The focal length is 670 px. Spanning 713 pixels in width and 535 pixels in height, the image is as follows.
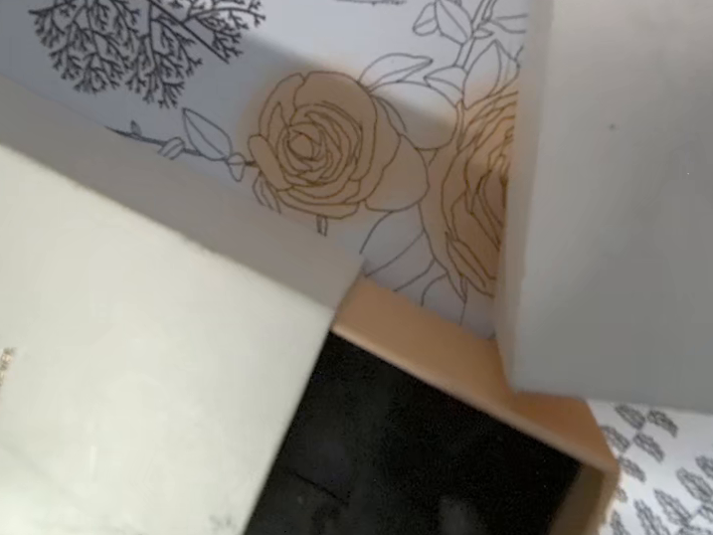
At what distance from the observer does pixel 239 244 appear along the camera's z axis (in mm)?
105

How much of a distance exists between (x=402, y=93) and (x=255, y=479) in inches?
2.60

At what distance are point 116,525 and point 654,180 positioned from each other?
9.1 cm

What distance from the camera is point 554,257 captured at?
91 mm

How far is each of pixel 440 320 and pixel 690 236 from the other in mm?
50

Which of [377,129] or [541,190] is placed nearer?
[541,190]

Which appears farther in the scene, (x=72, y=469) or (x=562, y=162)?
(x=72, y=469)

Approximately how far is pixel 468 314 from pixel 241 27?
0.220 ft

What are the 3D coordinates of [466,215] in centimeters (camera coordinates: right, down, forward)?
(2.1, -1.0, 12.6)

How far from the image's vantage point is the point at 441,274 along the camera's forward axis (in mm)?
129

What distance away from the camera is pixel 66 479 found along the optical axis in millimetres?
108

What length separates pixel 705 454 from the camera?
13.0 cm

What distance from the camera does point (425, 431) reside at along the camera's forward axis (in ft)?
0.375

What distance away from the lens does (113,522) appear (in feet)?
0.356

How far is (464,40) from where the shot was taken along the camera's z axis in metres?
0.119

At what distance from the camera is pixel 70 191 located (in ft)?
0.326

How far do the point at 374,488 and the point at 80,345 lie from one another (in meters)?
0.052

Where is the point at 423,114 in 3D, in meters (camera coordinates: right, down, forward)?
(0.013, -0.027, 0.123)

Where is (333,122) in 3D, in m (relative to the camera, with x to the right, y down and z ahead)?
(-0.004, -0.026, 0.126)
